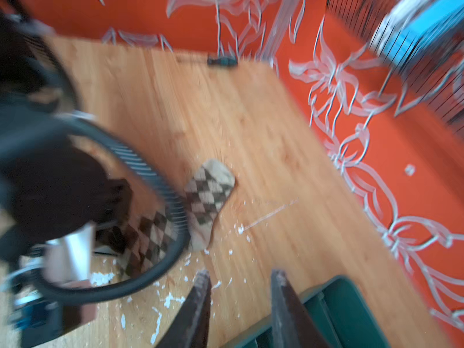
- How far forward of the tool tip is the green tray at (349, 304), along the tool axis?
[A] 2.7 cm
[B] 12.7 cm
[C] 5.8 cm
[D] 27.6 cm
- B
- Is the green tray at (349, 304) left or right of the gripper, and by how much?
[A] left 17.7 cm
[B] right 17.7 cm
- B
